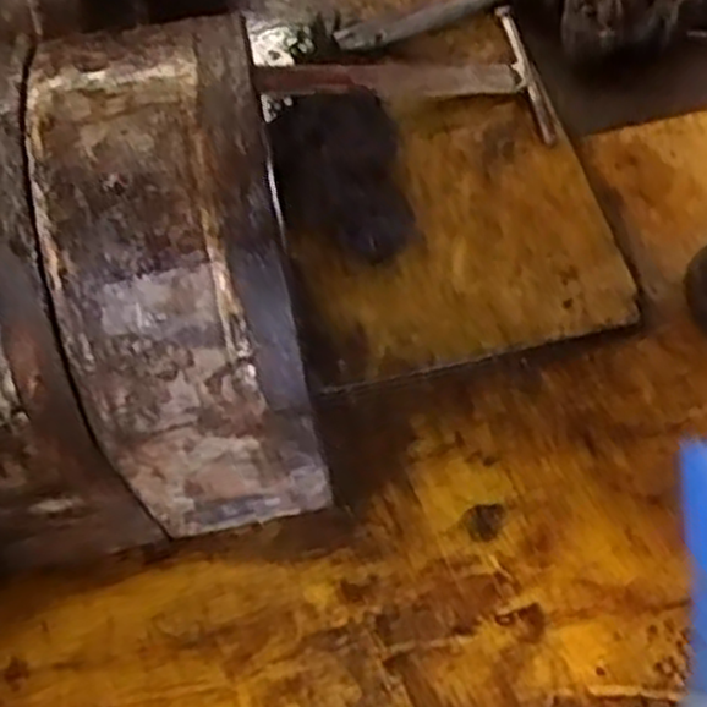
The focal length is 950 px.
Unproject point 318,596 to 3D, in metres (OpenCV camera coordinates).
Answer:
(-0.018, 0.132, 0.526)

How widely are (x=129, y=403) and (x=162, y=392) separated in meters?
0.01

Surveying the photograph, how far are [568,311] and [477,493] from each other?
0.14 meters

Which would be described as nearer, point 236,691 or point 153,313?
point 153,313

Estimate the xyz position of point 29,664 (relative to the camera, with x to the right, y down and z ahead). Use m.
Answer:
(-0.167, 0.162, 0.517)

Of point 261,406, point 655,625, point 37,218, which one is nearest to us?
point 37,218

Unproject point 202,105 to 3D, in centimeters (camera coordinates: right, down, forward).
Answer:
(-6.1, -10.1, 39.1)

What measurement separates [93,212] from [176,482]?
0.15 metres

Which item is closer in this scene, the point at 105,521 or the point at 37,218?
the point at 37,218

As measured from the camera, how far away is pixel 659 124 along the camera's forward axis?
2.314 feet

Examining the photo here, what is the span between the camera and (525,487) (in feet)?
1.81

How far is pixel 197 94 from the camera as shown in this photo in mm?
394

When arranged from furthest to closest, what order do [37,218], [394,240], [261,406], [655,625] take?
[394,240] → [655,625] → [261,406] → [37,218]

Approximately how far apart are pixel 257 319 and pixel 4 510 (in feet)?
0.52

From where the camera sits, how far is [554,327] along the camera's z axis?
0.61m

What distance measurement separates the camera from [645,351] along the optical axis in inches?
23.50

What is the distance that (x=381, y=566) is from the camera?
1.750 feet

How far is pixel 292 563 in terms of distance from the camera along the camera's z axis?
0.54 m

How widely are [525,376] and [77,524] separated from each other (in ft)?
0.90

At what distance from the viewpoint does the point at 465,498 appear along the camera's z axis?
551mm

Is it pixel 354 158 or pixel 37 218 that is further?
pixel 354 158

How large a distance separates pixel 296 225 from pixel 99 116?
0.26 metres

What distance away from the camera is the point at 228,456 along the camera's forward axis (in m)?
0.45
